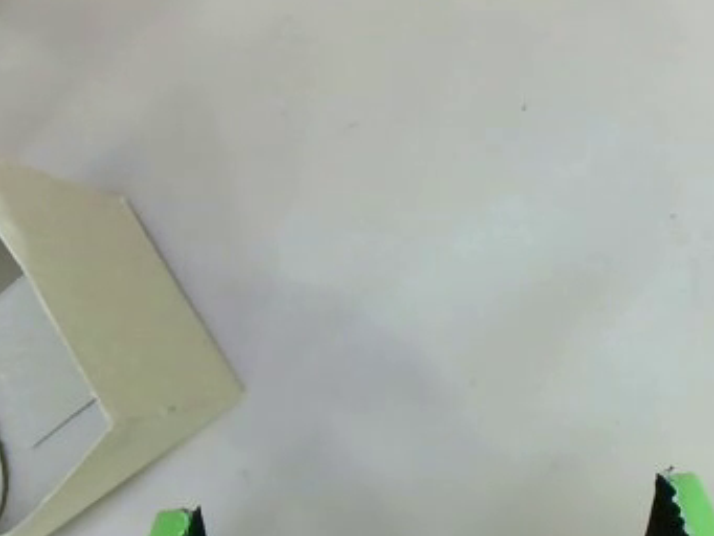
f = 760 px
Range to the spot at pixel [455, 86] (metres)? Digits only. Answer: 0.246
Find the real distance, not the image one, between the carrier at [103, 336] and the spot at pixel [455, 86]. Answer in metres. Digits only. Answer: 0.139
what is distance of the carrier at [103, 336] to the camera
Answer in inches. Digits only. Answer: 7.0
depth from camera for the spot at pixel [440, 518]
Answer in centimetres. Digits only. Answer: 22.9
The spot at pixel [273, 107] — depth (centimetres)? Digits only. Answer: 25.7
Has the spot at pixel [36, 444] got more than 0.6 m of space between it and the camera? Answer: no
